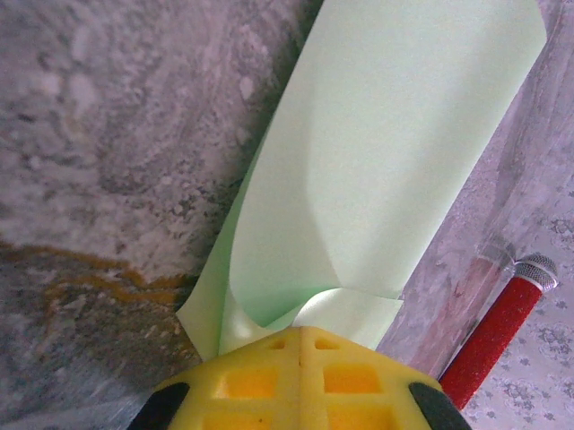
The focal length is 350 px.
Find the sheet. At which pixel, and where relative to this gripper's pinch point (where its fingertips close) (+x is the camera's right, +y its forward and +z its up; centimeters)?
(386, 152), offset (2.1, -0.9, 5.0)

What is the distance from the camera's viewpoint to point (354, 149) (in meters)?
0.075

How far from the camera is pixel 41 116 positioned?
0.111 ft

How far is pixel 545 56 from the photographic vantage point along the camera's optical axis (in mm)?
147

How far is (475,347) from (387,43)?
1.546 feet

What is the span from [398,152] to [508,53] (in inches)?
2.28

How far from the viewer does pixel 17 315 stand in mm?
41

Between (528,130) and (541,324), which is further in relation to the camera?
(541,324)

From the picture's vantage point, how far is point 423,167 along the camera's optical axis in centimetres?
10.2

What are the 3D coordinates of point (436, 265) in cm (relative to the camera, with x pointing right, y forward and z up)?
(7.1, 17.2, -2.5)

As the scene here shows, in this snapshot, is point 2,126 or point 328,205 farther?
point 328,205

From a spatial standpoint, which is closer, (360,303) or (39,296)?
(39,296)

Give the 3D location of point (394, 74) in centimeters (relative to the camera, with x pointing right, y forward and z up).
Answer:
(2.1, 7.3, 2.9)

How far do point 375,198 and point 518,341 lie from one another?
0.676 metres

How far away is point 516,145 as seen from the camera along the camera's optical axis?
0.588 feet

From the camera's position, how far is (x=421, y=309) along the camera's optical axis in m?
0.192

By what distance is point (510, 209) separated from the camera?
256 mm

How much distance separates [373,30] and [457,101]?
0.162 ft
